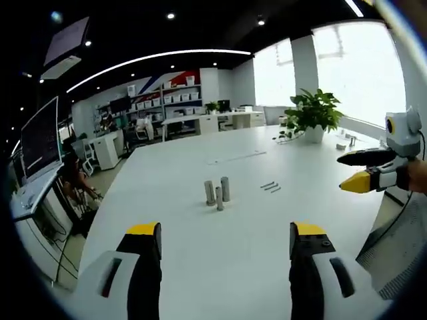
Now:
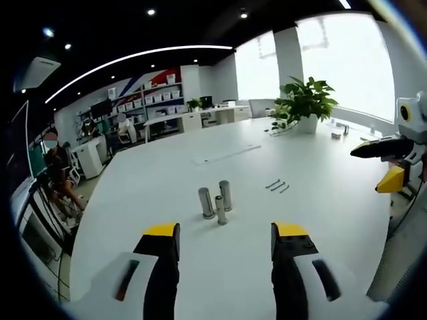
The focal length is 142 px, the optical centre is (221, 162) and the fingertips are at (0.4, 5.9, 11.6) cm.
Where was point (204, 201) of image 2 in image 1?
[208, 191]
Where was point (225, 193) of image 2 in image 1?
[225, 186]
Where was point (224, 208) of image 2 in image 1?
[222, 198]
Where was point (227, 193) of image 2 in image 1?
[226, 186]
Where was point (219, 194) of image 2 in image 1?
[219, 186]
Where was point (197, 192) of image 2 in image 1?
[203, 184]
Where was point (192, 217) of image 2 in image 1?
[197, 204]
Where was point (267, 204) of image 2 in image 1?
[259, 199]
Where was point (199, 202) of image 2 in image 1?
[204, 192]
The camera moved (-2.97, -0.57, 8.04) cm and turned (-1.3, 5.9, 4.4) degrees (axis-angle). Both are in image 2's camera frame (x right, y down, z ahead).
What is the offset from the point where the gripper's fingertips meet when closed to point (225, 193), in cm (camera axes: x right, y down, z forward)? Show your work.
Same point in image 1: (225, 186)
Lens distortion: small
Corrected for the turn = (225, 186) rotated by (1.3, -5.9, -4.4) degrees = (212, 183)
Parallax in x = 212 - 225 = -13 px
Pixels from centre = 212 - 221 = -9 px
Depth = (focal length * move right - pixels from centre * move ahead) / parallax = (142 * (-2.97) - (-9) * 8.04) / (-13) = (-421.74 - (-72.36)) / (-13) = -349.38 / (-13) = 26.9 cm
Right of the camera = (x - centre x) * depth / focal length = (225 - 221) * 26.9 / 142 = 0.8 cm
Down from the camera = (y - centre y) * depth / focal length = (193 - 162) * 26.9 / 142 = 5.9 cm
From the fingertips = (right, down, depth) - fingertips = (0.8, 5.9, 26.9) - (0.4, 5.9, 11.6) = (0.4, 0.0, 15.3) cm
Is that point where the fingertips would close? no
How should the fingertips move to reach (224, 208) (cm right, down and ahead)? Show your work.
Same point in image 1: (222, 198)
Lens distortion: small
Corrected for the turn = (222, 198) rotated by (1.3, -5.9, -4.4) degrees = (210, 195)
Parallax in x = 210 - 224 = -14 px
Pixels from centre = 210 - 221 = -11 px
Depth = (focal length * move right - pixels from centre * move ahead) / parallax = (142 * (-2.97) - (-11) * 8.04) / (-14) = (-421.74 - (-88.44)) / (-14) = -333.3 / (-14) = 23.8 cm
Right of the camera ~ 0.4 cm
Down from the camera ~ 8.1 cm
From the fingertips = (right, down, depth) - fingertips = (0.4, 8.1, 23.8) - (0.4, 5.9, 11.6) = (0.0, 2.2, 12.2) cm
Is that point where the fingertips would close? no
